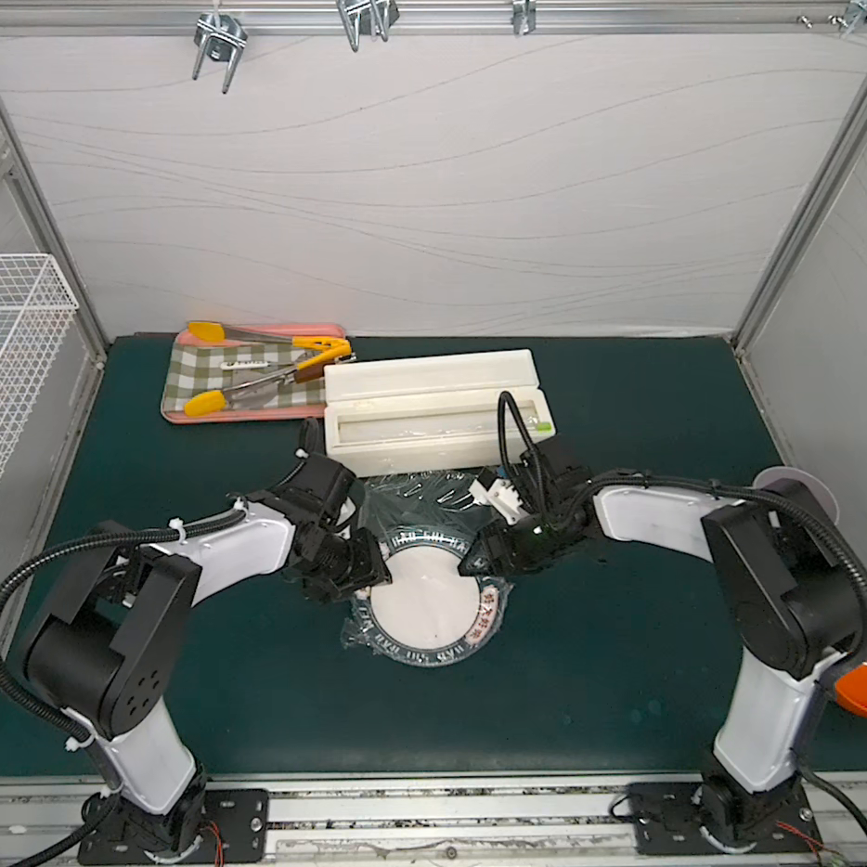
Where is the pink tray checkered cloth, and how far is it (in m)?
(249, 375), 1.172 m
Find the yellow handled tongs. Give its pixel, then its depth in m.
(310, 356), 1.164 m
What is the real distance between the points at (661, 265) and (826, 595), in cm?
77.1
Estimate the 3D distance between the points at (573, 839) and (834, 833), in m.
0.297
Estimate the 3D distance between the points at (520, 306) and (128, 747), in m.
0.925
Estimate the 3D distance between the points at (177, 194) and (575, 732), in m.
0.925
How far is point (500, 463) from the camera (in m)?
0.901
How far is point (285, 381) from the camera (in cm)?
113.9
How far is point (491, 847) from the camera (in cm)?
73.1
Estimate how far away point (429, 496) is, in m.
1.012
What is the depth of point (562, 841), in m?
0.737
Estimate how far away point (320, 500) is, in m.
0.759
